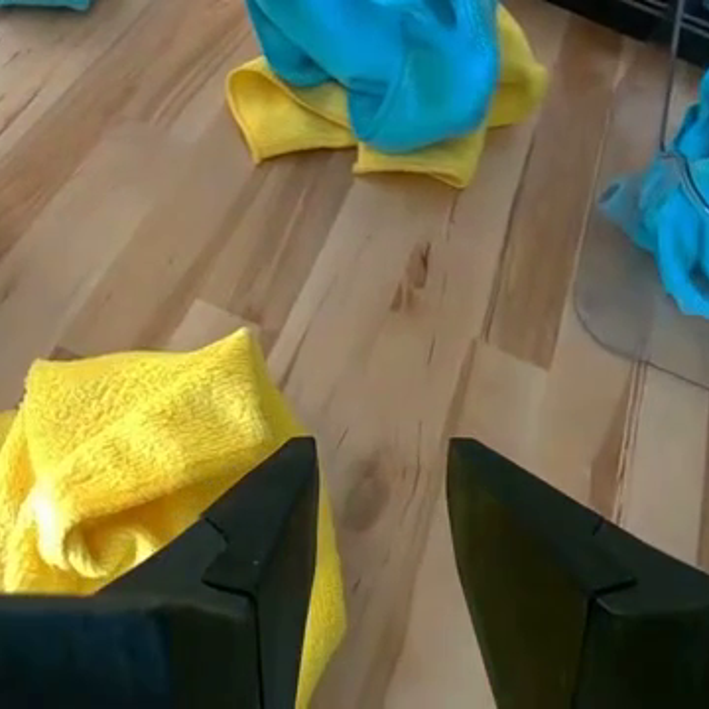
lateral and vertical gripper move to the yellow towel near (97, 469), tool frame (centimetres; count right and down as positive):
(-9, 5)
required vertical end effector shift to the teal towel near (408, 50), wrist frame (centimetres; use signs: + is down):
-9
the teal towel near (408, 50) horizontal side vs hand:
right
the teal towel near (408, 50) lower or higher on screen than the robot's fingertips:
higher
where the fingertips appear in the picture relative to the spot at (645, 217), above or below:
below
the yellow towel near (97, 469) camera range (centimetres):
21
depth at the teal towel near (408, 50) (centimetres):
33
